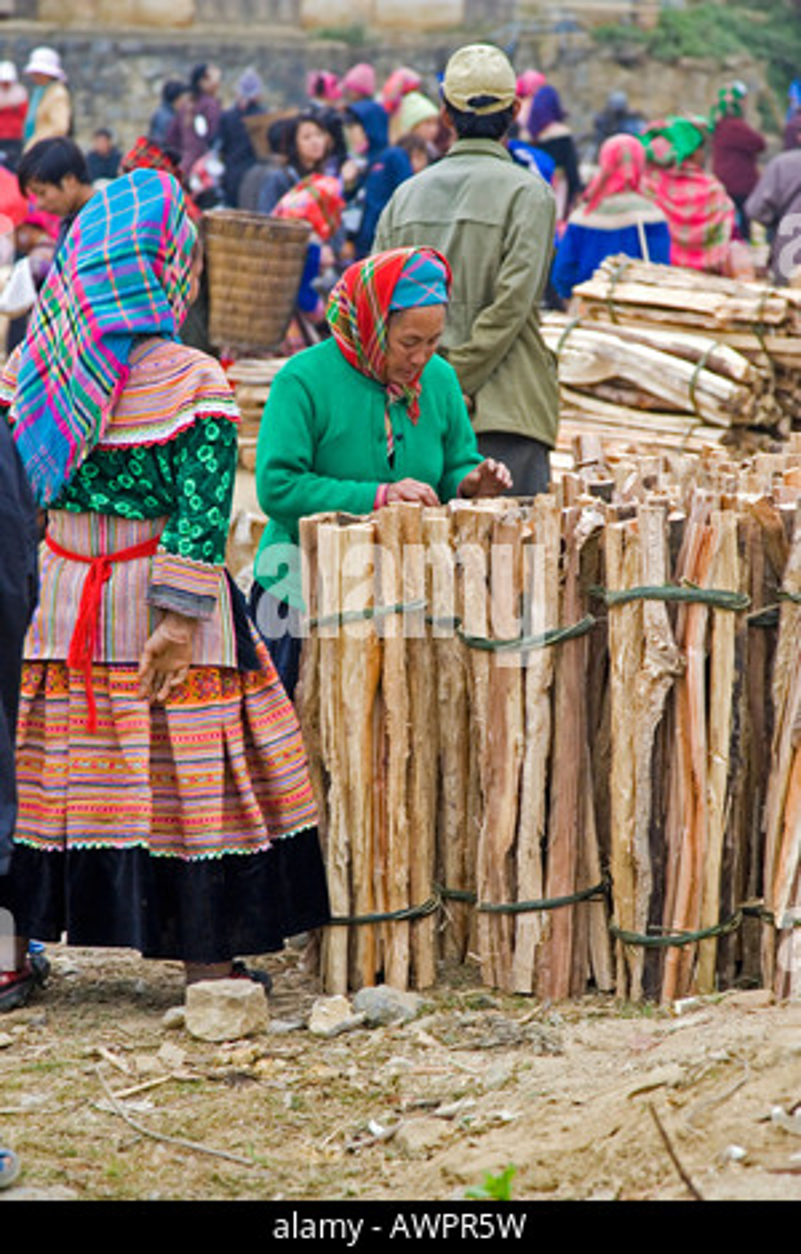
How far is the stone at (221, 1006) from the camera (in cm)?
850.8
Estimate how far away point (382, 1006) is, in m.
8.727
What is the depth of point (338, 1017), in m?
8.664
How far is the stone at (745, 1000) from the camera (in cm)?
830.5
